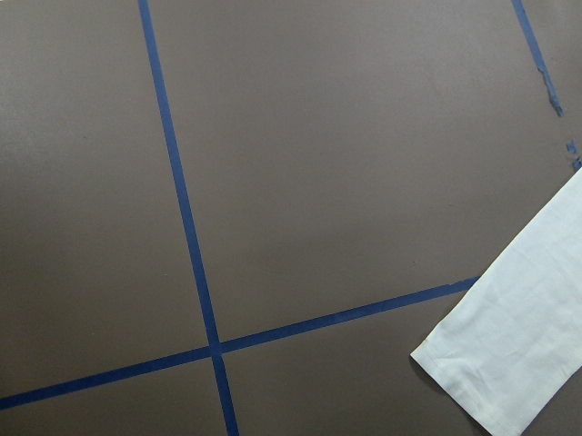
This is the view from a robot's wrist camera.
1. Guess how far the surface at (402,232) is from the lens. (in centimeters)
41.8 centimeters, roughly.
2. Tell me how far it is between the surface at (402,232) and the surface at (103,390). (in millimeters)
About 316 millimeters, straight-line.
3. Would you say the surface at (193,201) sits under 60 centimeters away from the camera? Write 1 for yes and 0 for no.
1
